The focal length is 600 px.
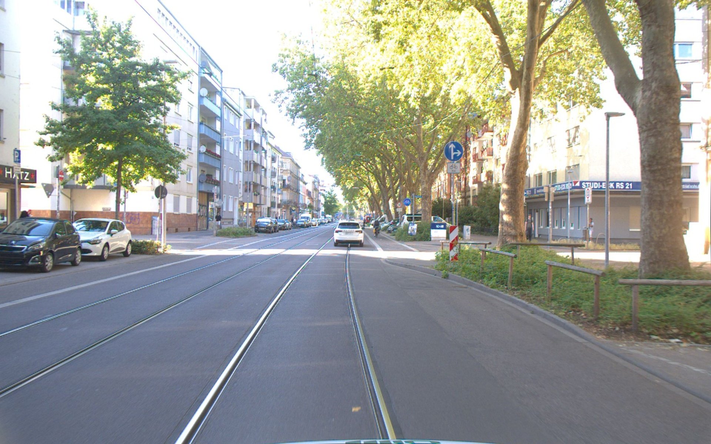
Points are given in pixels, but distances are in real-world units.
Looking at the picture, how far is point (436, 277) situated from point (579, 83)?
16.2 m

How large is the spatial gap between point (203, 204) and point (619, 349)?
2271 inches

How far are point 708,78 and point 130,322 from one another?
28.8 metres

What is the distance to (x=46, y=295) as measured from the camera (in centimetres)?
1212

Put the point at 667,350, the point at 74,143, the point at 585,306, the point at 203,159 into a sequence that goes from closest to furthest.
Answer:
the point at 667,350
the point at 585,306
the point at 74,143
the point at 203,159

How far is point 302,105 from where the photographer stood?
49.5 m

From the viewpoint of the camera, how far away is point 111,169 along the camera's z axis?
28011 millimetres

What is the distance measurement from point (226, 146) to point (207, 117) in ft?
18.7

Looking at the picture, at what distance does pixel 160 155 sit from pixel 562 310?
2057 cm

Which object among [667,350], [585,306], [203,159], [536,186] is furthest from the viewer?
[203,159]

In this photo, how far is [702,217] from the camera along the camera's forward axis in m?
28.5

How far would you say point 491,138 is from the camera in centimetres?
7273

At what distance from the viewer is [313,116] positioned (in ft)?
162

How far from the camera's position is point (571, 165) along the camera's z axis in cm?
4626

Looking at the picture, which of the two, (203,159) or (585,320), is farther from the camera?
(203,159)

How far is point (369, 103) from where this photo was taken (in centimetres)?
4484

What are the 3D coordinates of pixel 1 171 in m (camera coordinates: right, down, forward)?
(-15.08, -1.88, 25.08)

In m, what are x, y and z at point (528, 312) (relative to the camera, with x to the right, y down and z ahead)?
(3.05, 1.63, 10.88)

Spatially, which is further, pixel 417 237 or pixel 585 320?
pixel 417 237

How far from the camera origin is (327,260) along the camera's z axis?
2259 centimetres

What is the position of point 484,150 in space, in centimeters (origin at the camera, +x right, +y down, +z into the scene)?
(1497, -794, 7287)

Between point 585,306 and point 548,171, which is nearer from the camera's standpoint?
point 585,306

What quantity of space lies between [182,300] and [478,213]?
56.2 meters
